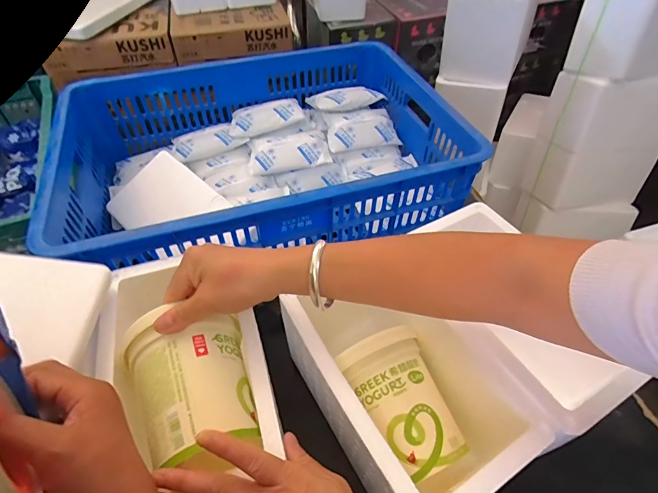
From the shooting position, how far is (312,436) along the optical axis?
1.487 ft

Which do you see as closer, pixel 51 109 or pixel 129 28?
pixel 51 109

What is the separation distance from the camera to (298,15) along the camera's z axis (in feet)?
4.024

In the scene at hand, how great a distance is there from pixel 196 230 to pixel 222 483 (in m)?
0.280

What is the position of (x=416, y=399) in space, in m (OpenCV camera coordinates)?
(0.089, 0.156, 0.385)

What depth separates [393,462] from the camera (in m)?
0.309

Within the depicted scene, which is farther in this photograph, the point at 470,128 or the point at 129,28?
the point at 129,28

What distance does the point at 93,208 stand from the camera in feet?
1.953

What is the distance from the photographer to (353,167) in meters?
0.726

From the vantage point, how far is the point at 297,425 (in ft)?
1.511

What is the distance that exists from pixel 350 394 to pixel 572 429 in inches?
7.52

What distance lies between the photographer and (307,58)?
744mm

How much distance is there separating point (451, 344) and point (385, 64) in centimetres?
57.9

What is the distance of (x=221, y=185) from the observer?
2.230 ft

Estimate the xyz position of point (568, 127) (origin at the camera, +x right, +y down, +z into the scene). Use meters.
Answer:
(0.561, -0.280, 0.886)

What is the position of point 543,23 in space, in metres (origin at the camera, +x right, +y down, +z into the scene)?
(0.630, -0.654, 1.108)

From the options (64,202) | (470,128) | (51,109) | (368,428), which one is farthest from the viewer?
(51,109)

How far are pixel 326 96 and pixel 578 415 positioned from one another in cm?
65.9

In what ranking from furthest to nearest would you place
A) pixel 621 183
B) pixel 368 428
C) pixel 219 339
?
1. pixel 621 183
2. pixel 219 339
3. pixel 368 428

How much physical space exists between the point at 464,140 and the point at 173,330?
484 mm

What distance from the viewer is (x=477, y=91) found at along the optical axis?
858 mm

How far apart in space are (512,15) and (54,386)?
0.953m
